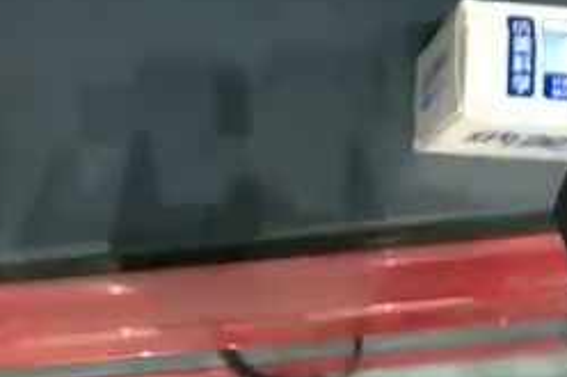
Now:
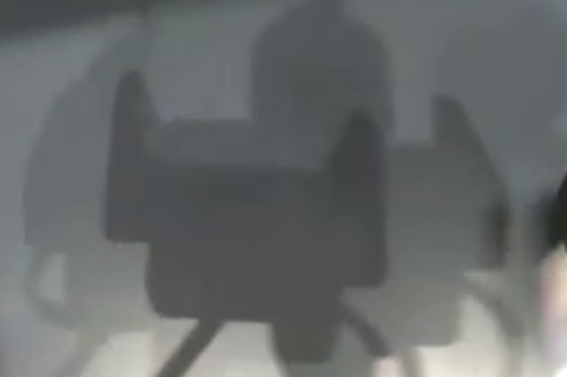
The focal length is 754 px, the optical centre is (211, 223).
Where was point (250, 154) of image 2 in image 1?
[202, 34]
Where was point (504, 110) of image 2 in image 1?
[381, 19]
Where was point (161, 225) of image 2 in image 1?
[132, 78]
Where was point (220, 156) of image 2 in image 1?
[180, 34]
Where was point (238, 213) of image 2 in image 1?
[190, 74]
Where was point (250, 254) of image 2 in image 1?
[196, 103]
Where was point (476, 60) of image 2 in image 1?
out of view
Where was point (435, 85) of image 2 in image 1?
out of view
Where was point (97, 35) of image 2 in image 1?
out of view
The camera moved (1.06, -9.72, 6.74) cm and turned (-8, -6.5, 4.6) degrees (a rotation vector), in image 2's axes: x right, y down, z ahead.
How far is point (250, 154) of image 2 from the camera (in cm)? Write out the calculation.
In image 1: (202, 34)
Lens distortion: small
With the camera's turn undone = (202, 34) rotated by (8, 6.5, -4.6) degrees = (269, -86)
Parallax in y = -86 - 154 = -240 px
Pixels from centre = -86 - 223 = -309 px
Depth = (focal length * move down - pixels from centre * move ahead) / parallax = (754 * (-9.72) - (-309) * 6.74) / (-240) = (-7328.88 - (-2082.66)) / (-240) = -5246.22 / (-240) = 21.9 cm
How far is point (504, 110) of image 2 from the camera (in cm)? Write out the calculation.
In image 1: (381, 19)
Lens distortion: small
With the camera's turn undone = (381, 19) rotated by (8, 6.5, -4.6) degrees = (462, -126)
Parallax in y = -126 - 110 = -236 px
Pixels from centre = -126 - 223 = -349 px
Depth = (focal length * move down - pixels from centre * move ahead) / parallax = (754 * (-9.72) - (-349) * 6.74) / (-236) = (-7328.88 - (-2352.26)) / (-236) = -4976.62 / (-236) = 21.1 cm
